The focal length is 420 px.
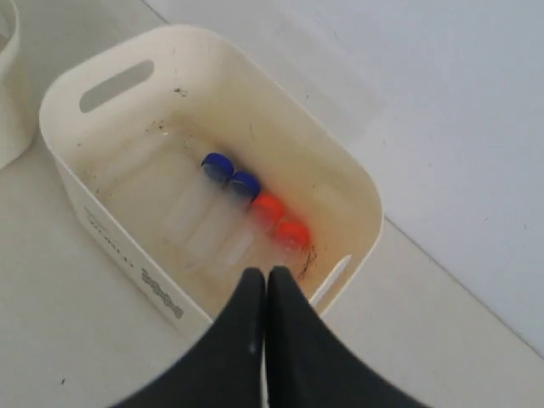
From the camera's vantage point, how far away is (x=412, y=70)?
371mm

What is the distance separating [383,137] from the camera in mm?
438

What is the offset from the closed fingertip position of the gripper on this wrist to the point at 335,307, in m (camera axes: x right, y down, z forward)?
(0.066, 0.092, 0.316)

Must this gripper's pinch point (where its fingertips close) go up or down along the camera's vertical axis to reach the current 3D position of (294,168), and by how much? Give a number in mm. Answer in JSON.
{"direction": "up", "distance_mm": 50}

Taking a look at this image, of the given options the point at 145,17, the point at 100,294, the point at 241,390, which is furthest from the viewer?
the point at 145,17

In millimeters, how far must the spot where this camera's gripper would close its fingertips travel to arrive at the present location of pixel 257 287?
20

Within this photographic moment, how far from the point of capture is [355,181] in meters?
0.363

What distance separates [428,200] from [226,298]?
0.236 meters

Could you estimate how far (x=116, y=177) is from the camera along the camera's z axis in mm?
426

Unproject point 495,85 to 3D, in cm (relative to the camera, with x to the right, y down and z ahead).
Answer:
(17.7, -7.9, 33.2)

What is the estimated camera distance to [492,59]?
32.2 centimetres

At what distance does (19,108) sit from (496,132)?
402 millimetres

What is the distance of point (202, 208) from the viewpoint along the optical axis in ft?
1.443

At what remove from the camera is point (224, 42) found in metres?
0.368

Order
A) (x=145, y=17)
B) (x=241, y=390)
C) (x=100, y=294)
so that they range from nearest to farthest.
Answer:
(x=241, y=390) → (x=100, y=294) → (x=145, y=17)

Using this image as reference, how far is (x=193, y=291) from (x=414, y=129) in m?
0.263

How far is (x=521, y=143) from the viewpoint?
0.348 metres

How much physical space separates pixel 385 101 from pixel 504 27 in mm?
124

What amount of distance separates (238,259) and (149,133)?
164 mm

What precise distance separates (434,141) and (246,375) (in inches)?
14.85

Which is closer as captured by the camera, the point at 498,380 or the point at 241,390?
the point at 241,390

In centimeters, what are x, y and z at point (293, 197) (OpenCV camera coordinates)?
(2.4, 1.2, 43.2)

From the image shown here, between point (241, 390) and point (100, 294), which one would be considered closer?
point (241, 390)

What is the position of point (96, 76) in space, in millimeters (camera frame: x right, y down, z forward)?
(-133, -83, 323)

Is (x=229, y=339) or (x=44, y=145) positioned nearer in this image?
(x=229, y=339)

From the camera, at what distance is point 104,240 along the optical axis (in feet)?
1.154

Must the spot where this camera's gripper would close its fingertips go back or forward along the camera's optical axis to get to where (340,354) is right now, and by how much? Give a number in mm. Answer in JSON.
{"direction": "back", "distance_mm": 45}
